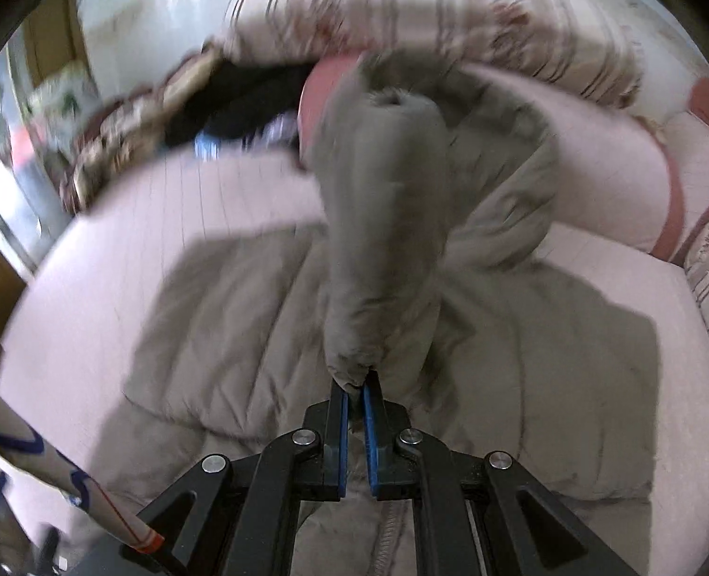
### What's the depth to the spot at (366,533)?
About 12.9 cm

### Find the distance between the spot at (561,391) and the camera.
About 15.8 cm

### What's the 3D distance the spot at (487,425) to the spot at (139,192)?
About 64.4 cm

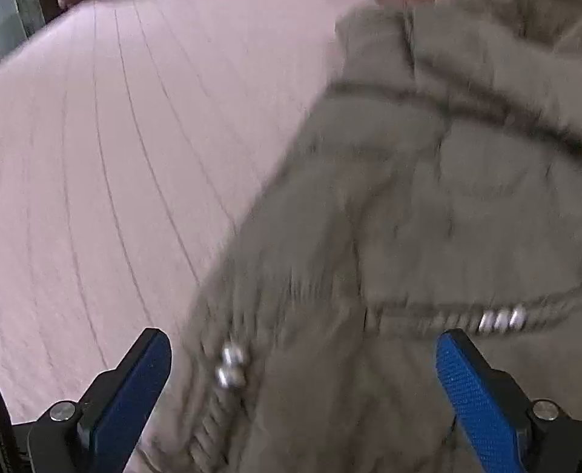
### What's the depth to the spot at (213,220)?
About 22.7 cm

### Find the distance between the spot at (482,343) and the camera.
About 15.8 cm

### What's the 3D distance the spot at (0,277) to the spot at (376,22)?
About 38.8 cm

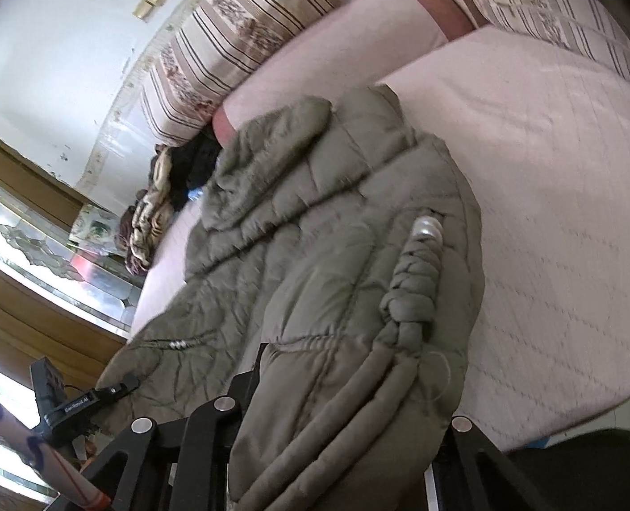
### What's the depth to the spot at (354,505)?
About 4.5 cm

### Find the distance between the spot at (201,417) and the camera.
About 6.7 cm

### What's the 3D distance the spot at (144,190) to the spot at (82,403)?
About 118.5 cm

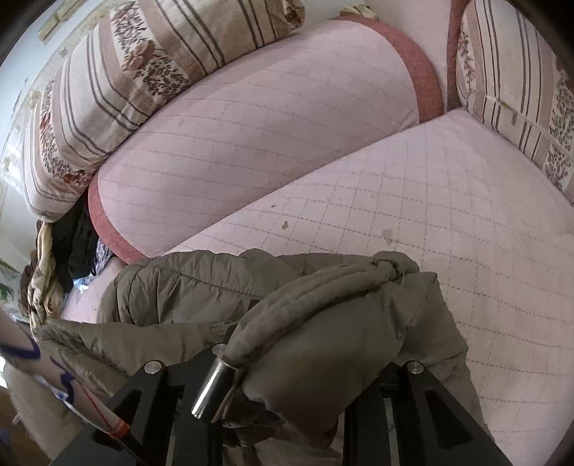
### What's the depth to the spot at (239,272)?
About 17.1 cm

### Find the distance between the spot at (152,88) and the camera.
About 26.6 cm

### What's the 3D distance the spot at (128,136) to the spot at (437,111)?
About 61.7 cm

